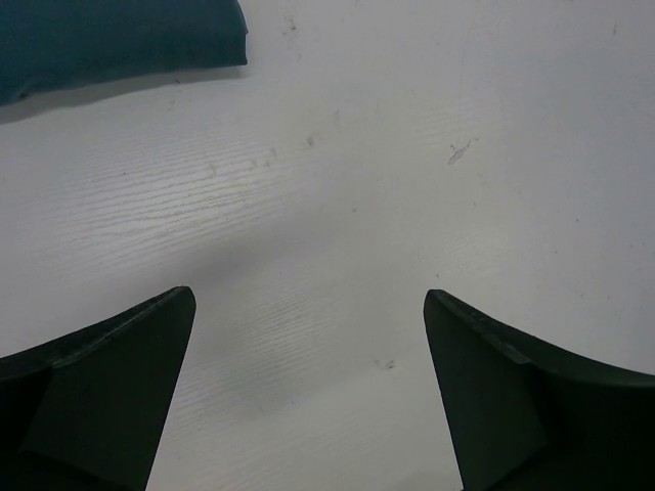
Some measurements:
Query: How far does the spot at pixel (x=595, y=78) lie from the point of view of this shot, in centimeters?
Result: 38.0
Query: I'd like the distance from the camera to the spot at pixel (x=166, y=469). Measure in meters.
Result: 0.282
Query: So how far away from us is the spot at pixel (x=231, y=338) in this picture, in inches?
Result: 11.5
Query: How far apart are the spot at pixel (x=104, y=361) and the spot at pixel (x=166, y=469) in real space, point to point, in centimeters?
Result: 23.9
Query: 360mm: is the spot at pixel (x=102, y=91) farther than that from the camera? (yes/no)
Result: No
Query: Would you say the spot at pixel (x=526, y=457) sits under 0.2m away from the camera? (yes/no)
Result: Yes
